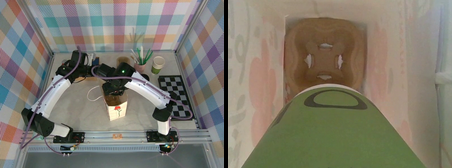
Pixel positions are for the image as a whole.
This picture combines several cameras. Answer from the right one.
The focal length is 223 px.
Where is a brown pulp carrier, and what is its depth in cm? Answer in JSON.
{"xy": [324, 55], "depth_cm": 33.9}
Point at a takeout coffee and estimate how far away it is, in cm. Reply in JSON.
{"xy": [330, 151], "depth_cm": 7.4}
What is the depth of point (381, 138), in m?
0.086
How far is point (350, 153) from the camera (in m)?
0.074
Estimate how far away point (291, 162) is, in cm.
7.1
